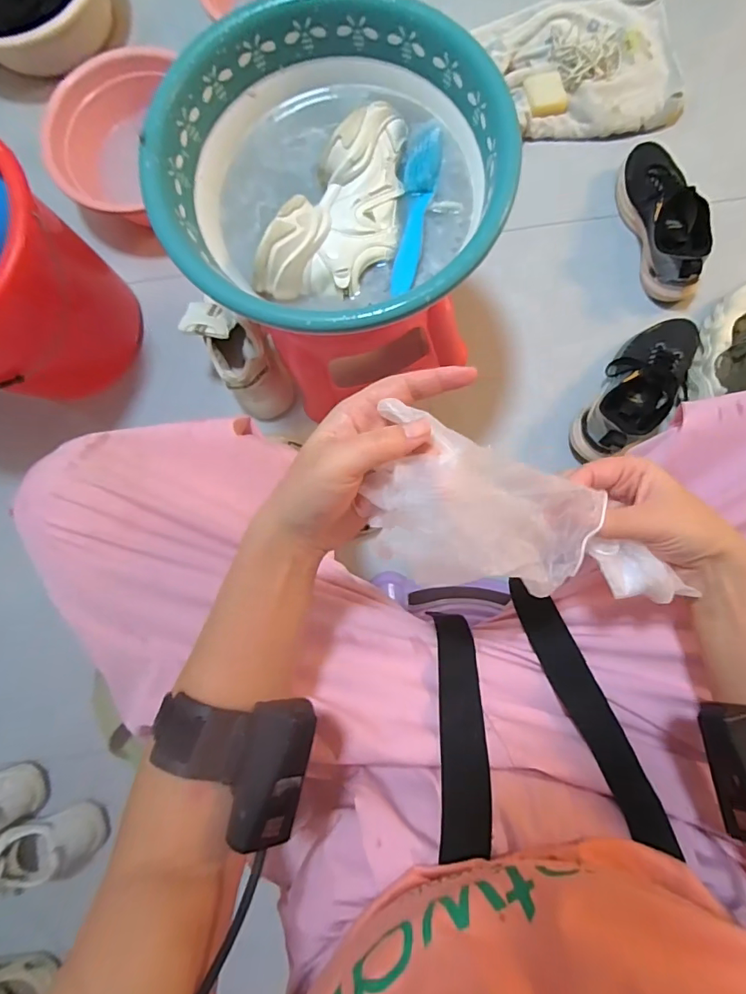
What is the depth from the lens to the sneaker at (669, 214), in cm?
81.0
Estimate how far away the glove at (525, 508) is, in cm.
29.1
